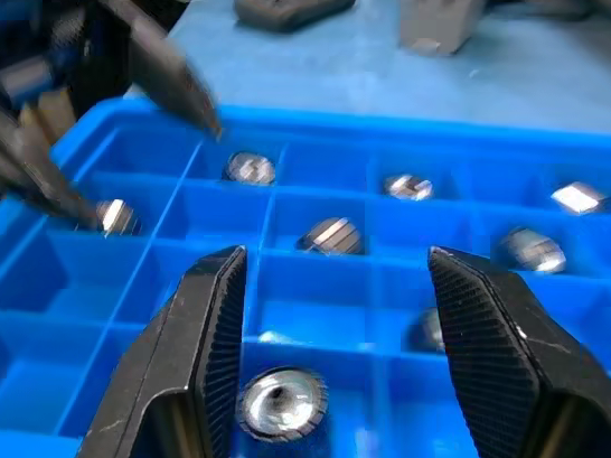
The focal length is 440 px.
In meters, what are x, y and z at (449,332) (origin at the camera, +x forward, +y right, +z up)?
(0.095, 0.031, -0.022)

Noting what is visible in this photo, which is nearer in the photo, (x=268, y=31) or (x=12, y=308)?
(x=12, y=308)

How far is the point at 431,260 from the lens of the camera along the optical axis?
0.345ft

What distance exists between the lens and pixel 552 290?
0.21m

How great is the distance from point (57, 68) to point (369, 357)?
16.8 cm

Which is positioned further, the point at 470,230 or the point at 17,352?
the point at 470,230

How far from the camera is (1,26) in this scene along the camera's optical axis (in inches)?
5.51

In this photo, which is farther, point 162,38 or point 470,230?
point 470,230

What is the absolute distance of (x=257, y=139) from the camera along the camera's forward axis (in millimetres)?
274

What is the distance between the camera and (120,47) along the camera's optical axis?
0.17m

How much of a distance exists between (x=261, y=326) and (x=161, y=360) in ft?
0.49

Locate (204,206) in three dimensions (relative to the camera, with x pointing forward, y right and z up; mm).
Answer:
(247, -57, 12)

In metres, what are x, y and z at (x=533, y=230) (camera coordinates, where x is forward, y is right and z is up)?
(0.245, 0.125, -0.001)

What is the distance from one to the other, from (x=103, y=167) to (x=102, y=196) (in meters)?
0.02

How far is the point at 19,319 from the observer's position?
0.570 ft

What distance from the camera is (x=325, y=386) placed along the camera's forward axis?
169 millimetres

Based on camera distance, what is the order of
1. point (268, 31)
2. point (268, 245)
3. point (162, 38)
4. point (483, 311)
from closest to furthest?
1. point (483, 311)
2. point (162, 38)
3. point (268, 245)
4. point (268, 31)

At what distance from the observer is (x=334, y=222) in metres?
0.23

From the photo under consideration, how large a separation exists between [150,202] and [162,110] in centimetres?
8.4

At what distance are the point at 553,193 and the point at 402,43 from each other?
363 millimetres

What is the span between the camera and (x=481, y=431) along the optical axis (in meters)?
0.08

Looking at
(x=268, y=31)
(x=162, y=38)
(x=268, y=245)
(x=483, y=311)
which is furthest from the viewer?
(x=268, y=31)

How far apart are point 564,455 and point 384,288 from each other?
0.15 meters
